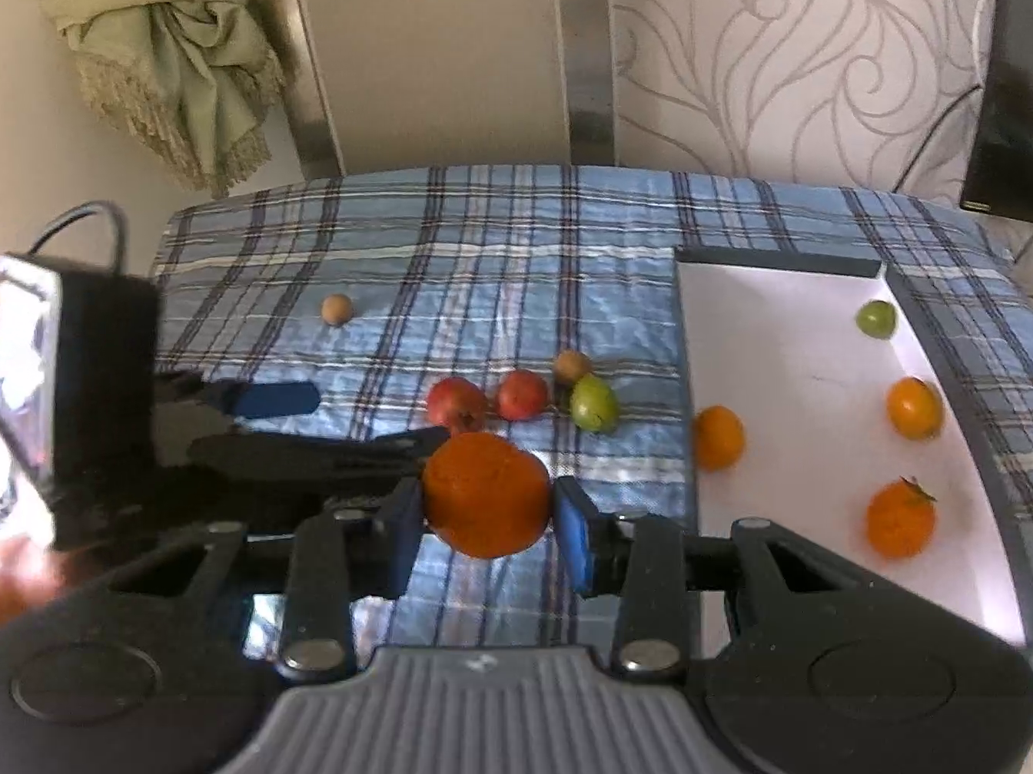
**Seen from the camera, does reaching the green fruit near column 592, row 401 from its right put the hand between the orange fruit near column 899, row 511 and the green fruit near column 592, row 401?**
yes

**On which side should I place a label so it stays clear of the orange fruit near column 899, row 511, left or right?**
left

